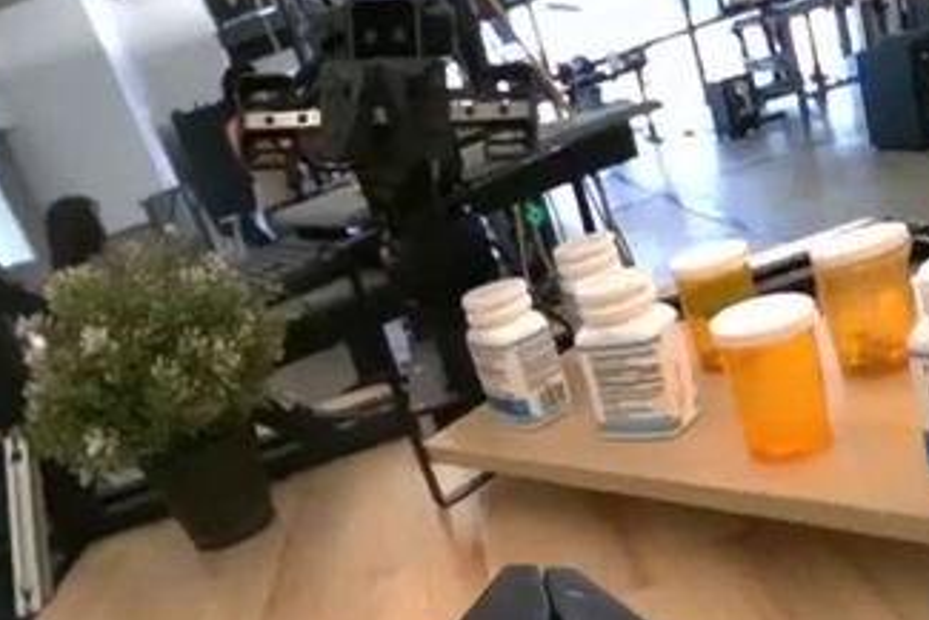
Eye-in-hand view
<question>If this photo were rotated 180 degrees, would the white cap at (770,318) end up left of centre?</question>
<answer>yes</answer>
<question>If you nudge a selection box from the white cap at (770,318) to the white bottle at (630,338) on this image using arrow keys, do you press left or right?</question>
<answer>left</answer>
